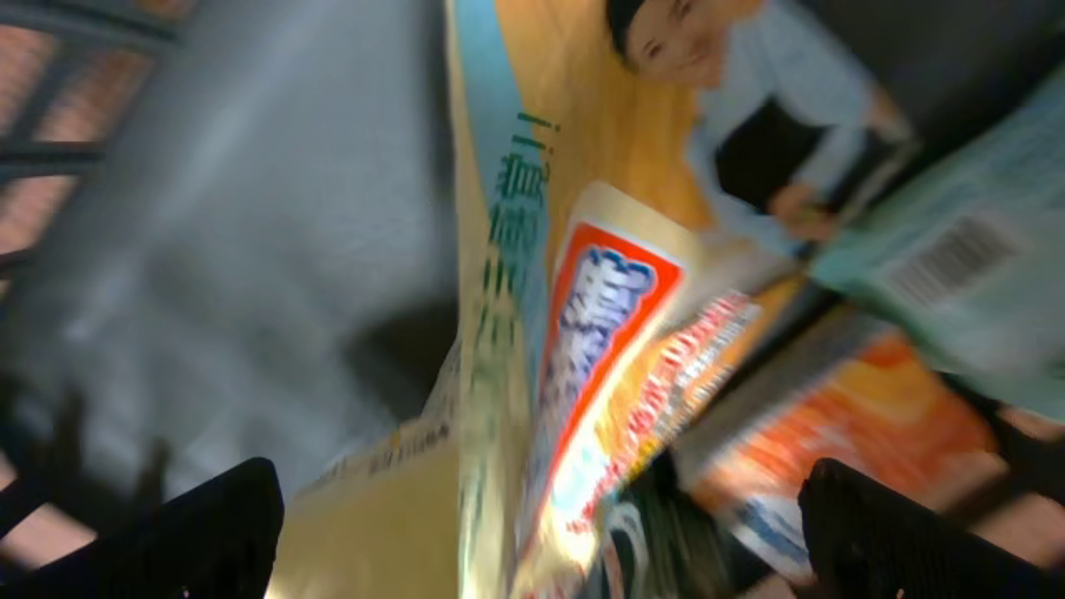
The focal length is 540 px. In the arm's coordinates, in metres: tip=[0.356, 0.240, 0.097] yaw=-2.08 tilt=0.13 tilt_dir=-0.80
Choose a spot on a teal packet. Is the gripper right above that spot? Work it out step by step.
Teal packet: at (975, 250)
Spot straight below the gripper: (524, 332)
Gap right in the image ≈ 0.111 m
Gap up in the image ≈ 0.033 m
Image right, in the arm's axes = (cos(yaw), sin(yaw)) = (cos(-2.08), sin(-2.08)) = (-0.487, -0.873)
Image up, in the arm's axes = (-sin(yaw), cos(yaw)) = (0.873, -0.487)
Move = gap right × image right + gap up × image up = 0.111 × (-0.487, -0.873) + 0.033 × (0.873, -0.487) = (-0.025, -0.113) m
Target = tip + move = (0.356, 0.240) + (-0.025, -0.113) = (0.331, 0.127) m
Distance to move = √((-0.025)² + (-0.113)²) = 0.116 m
Lined up (within 0.02 m)? 0.116 ≥ 0.02, so no
